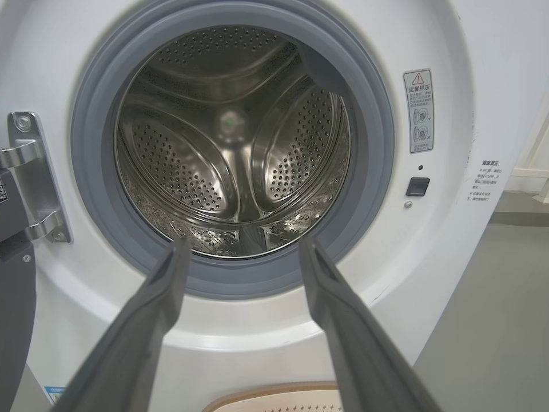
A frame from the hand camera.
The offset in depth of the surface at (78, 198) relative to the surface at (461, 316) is -54 centimeters.
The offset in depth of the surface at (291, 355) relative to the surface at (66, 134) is 16 centimeters.
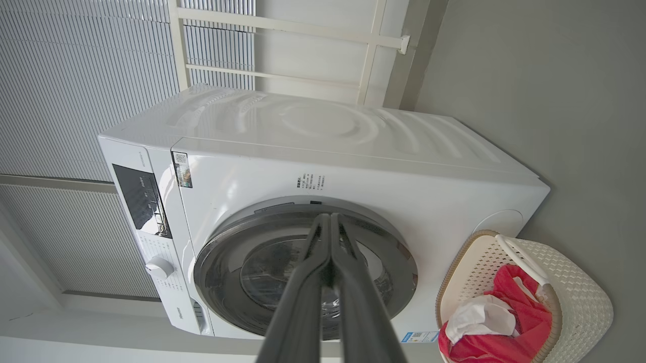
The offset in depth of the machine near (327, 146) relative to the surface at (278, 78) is -74 centimeters.
